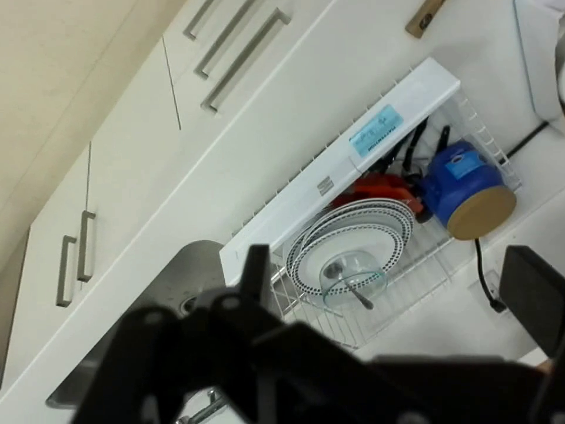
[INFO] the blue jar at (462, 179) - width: 0.203 m
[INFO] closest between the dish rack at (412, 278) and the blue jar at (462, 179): the blue jar
